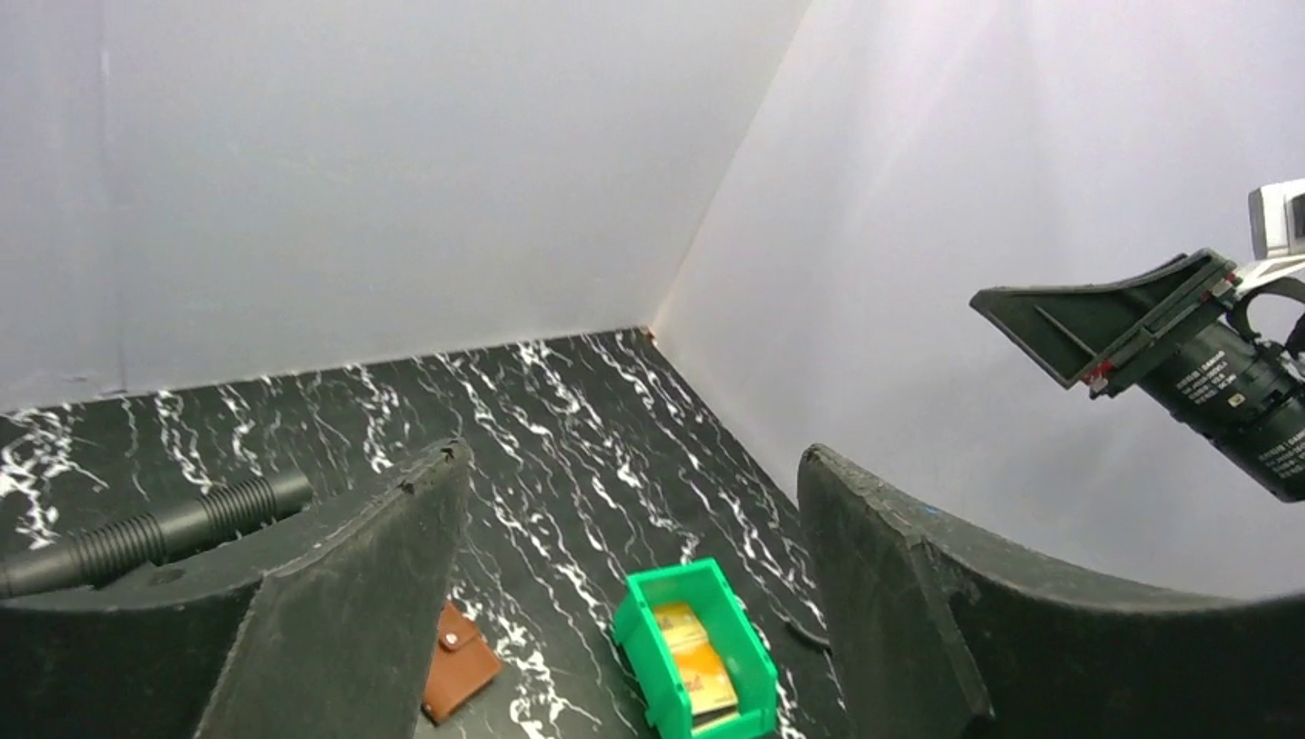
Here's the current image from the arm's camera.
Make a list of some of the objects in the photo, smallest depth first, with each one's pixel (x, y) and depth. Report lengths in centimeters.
- black curved object: [97, 556], 55.2 cm
- brown leather pouch: [463, 664], 63.1 cm
- yellow packet: [707, 681], 71.4 cm
- yellow packet: [679, 627], 75.3 cm
- green plastic box: [700, 584], 75.9 cm

